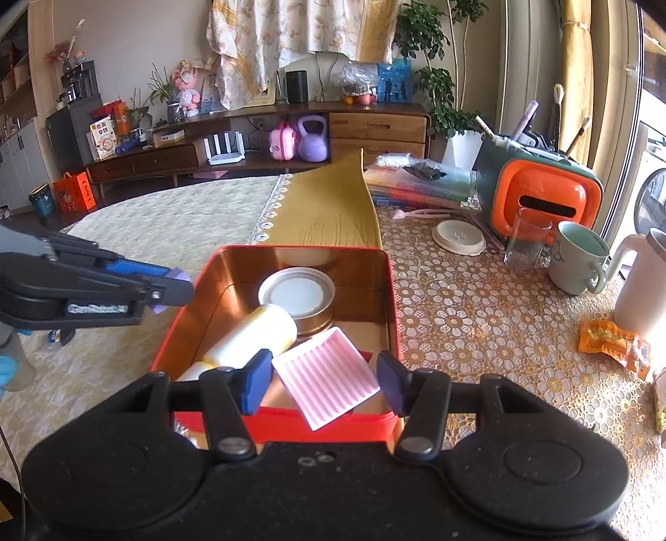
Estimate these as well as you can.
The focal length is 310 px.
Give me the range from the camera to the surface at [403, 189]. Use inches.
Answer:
19.5 inches
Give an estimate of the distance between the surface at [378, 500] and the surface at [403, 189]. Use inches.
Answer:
20.0 inches
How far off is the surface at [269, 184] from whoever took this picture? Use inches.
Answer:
24.0 inches
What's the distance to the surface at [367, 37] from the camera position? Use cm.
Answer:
129.0 centimeters
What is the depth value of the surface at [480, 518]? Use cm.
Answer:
3.5 centimeters
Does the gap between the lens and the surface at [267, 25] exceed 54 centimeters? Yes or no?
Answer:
yes
